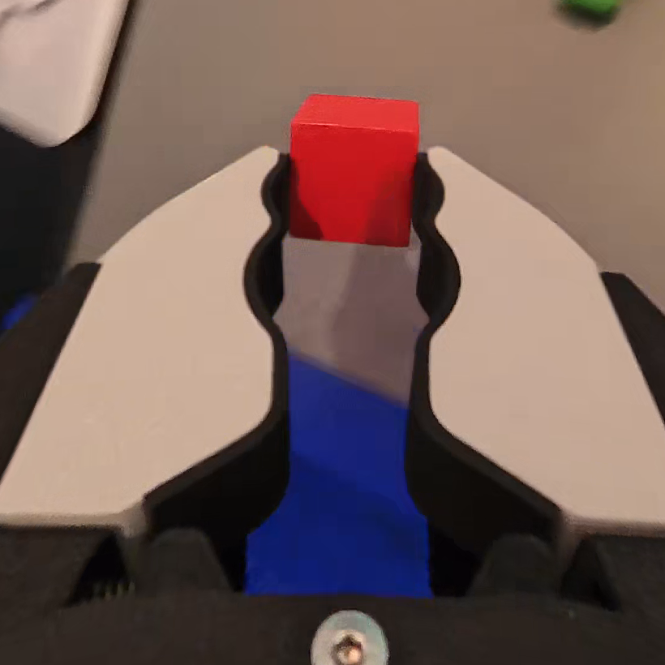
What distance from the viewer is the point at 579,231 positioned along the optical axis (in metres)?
0.293

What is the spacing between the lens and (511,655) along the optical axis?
0.055m

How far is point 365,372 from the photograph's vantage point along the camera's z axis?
0.359 metres

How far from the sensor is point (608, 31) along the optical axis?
0.865 ft

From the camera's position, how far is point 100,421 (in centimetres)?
7.6

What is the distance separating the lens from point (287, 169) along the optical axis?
0.121 m

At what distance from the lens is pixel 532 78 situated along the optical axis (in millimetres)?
283
